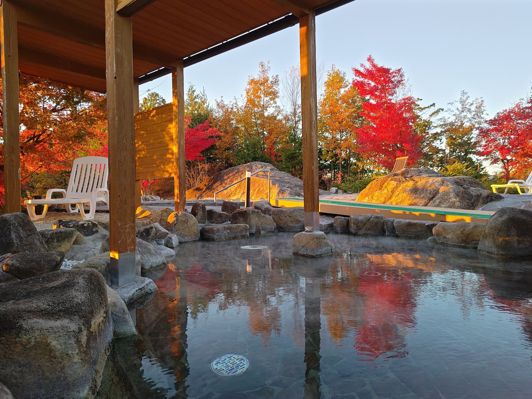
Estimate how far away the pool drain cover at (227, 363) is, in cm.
168.8
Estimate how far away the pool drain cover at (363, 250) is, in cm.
466.8
